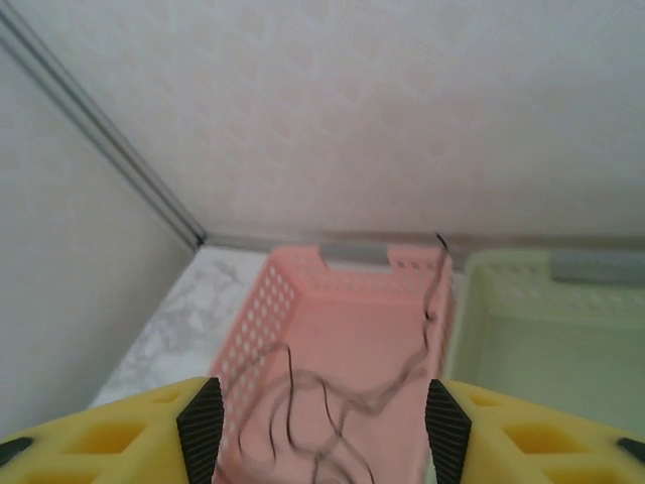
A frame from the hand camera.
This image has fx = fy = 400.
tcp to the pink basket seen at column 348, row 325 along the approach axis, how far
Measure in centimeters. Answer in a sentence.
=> Projected onto the approach axis, the distance from the fingertips to the pink basket seen at column 348, row 325 comes to 30.1 centimeters.
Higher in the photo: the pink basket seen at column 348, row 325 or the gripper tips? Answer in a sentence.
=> In the photo, the pink basket seen at column 348, row 325 appears higher than the gripper tips.
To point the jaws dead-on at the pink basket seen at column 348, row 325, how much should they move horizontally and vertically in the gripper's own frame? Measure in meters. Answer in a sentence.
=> The alignment correction needed for the pink basket seen at column 348, row 325 in the gripper frame is 0.026 meters to the right and 0.208 meters down.
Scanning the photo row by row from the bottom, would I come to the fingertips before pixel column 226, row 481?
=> No.
